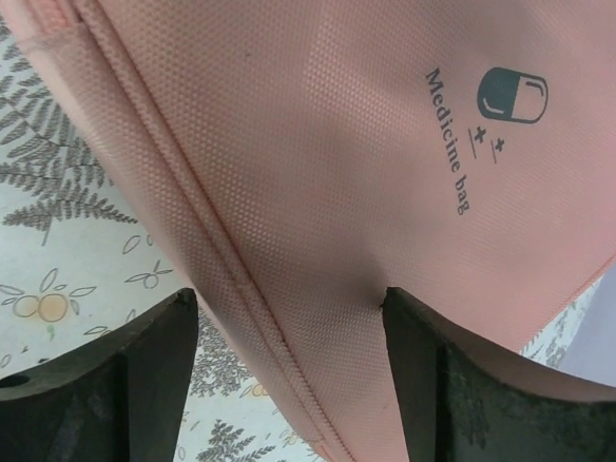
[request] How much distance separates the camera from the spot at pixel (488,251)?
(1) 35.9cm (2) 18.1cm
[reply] 2
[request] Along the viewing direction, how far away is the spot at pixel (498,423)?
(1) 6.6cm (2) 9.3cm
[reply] 1
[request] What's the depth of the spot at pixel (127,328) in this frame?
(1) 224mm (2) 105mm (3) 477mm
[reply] 2
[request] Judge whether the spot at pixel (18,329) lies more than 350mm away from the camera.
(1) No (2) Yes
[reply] 1
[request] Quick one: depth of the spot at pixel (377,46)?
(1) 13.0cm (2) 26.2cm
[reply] 1
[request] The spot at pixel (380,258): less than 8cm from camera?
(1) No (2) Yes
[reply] 1
